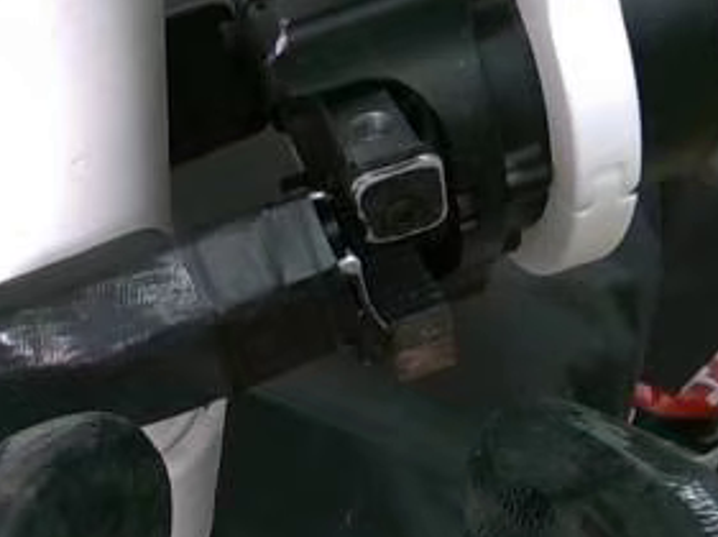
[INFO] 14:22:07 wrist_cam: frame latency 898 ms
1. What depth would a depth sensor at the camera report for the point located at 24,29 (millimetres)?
135
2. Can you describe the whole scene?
The photo is a close-up of black mechanical parts next to smooth white ones, with a black, shiny, wrapped-looking piece reaching in from the left. Two dark rounded shapes sit along the bottom edge, and a bit of red shows at the right. The image is somewhat blurry, and the background is mostly dark.
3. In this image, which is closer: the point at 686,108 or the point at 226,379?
point at 226,379
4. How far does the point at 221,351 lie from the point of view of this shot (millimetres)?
136
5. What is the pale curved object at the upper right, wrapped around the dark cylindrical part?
A white ring-like band
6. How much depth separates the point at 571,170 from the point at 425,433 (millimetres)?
97
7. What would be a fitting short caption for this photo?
Close-up of black and white mechanical parts
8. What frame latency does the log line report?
898 ms
